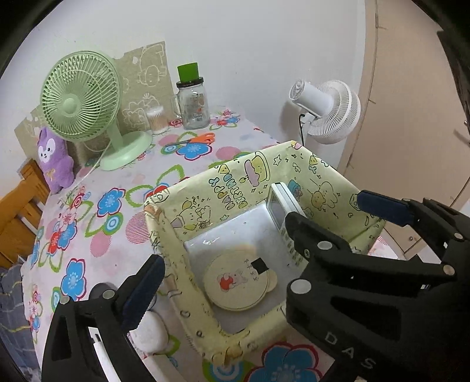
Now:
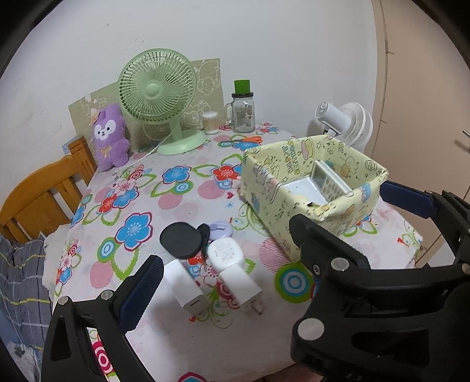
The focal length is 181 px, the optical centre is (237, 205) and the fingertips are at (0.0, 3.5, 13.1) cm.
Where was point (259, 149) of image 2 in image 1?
[168, 195]
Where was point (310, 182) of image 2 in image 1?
[266, 212]
